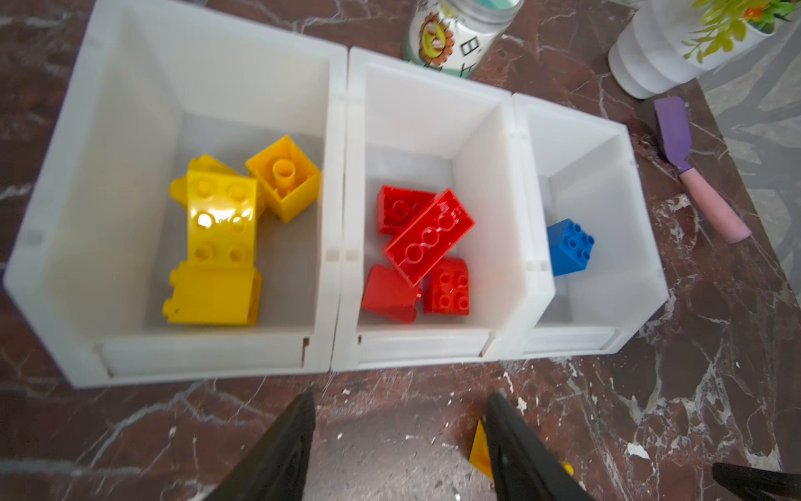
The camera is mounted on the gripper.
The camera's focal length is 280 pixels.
Measured from the fingertips, the smooth white plastic bin @ (190, 82) is 22 cm away.
The camera depth at the blue plastic brick is 24 cm.
Compared with the jaws, the blue plastic brick is off to the right.
